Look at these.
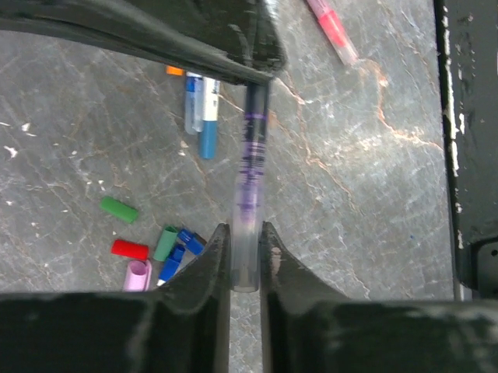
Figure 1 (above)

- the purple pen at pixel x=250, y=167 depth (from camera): 0.124 m
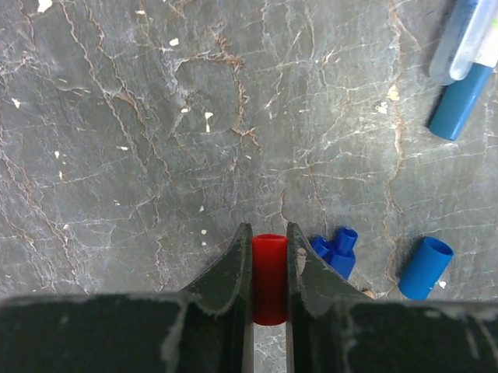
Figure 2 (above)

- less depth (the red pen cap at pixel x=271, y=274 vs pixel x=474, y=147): the red pen cap at pixel x=271, y=274
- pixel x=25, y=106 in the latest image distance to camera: 0.155 m
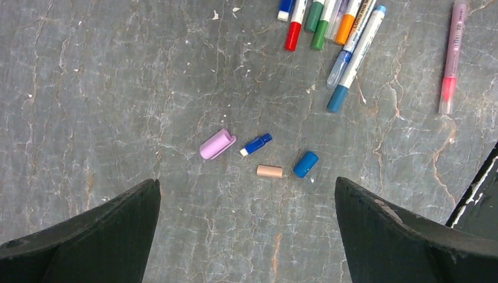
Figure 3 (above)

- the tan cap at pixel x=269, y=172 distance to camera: 0.360 m
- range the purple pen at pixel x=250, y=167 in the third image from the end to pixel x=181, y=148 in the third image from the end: 0.164 m
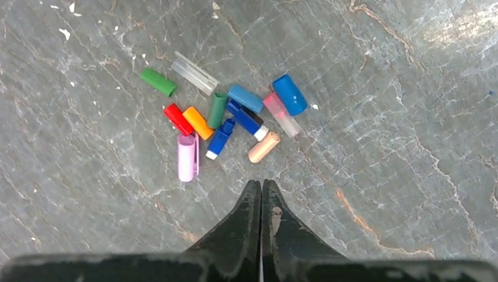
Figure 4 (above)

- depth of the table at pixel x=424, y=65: 0.257 m
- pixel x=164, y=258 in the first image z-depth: 0.292 m
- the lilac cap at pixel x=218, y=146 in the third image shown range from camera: 0.355 m
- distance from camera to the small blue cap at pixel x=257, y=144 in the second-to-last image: 0.355 m
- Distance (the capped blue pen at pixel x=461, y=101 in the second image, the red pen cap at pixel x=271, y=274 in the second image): 0.099 m
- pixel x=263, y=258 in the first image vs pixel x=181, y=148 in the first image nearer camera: pixel x=263, y=258 in the first image
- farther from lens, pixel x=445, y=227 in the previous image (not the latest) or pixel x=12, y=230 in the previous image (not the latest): pixel x=12, y=230 in the previous image (not the latest)
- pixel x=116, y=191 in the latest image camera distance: 0.388 m
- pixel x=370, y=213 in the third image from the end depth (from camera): 0.161 m
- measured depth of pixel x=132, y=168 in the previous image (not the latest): 0.396 m
